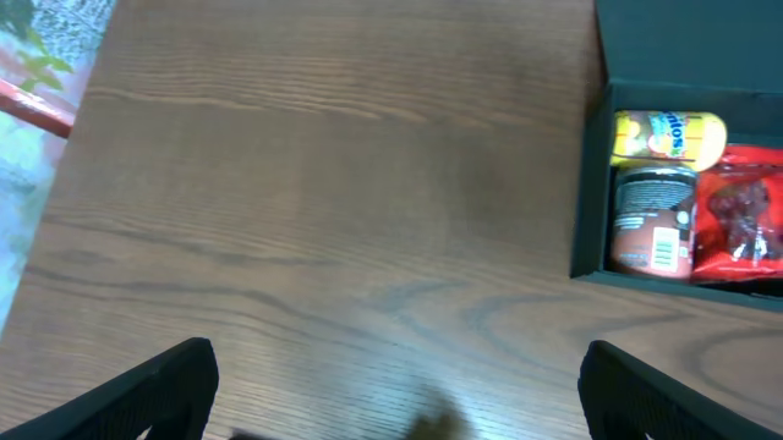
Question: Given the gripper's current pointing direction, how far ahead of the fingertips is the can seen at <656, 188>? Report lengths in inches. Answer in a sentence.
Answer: Along the gripper's pointing direction, the can seen at <656, 188> lies ahead of the fingertips by 10.0 in.

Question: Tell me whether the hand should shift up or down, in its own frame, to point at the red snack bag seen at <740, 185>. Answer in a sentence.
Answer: To aim directly at the red snack bag seen at <740, 185>, the end effector must shift, in its own frame, down.

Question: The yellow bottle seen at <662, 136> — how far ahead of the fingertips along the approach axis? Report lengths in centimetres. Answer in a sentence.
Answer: In the gripper's forward direction, the gap from the tips to the yellow bottle seen at <662, 136> measures 29.4 cm.

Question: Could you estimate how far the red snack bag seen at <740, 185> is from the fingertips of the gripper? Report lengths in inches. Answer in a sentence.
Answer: The distance from the fingertips to the red snack bag seen at <740, 185> is 16.6 in.

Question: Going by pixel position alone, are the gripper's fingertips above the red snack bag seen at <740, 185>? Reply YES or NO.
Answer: NO.

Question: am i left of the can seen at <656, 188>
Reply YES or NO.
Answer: YES.

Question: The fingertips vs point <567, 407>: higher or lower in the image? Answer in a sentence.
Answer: The fingertips are higher in the image.

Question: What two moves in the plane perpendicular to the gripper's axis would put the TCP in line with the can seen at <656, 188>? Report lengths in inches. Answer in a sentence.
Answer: In gripper coordinates, pointing the fingers straight at the can seen at <656, 188> calls for a shift of 9.1 in right and 2.2 in down.

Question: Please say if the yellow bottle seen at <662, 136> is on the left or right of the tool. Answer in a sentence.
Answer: With the gripper as reference, the yellow bottle seen at <662, 136> sits to the right.

